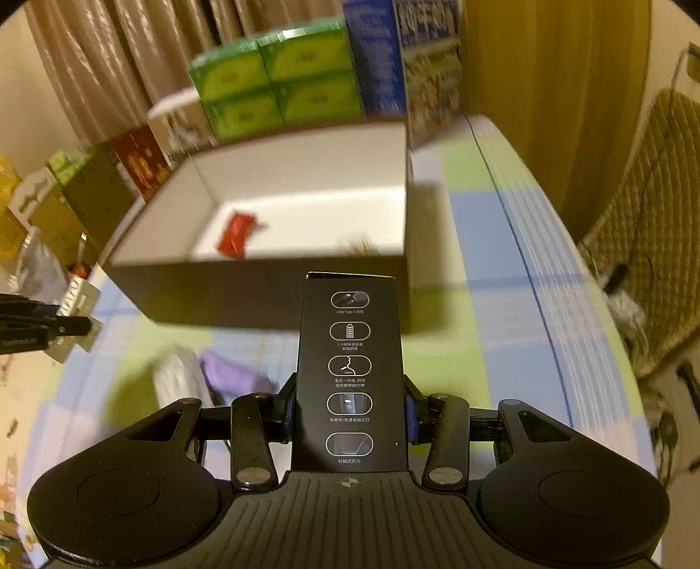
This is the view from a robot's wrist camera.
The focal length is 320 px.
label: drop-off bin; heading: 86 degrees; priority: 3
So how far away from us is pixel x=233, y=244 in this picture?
42.7 centimetres
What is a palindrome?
A palindrome is a word or phrase that reads the same forwards and backwards.
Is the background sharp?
No, the background looks soft and somewhat blurry.
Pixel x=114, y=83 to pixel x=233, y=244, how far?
153.6 centimetres
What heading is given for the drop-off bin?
The heading given for the drop-off bin is 86 degrees.
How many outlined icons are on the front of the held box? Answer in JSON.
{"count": 5}
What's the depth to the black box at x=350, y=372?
10.6 centimetres
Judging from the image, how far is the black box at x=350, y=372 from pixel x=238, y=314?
24.7 centimetres
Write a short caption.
A black gripper holds a slim box with printed icons over a table with a checked cloth.
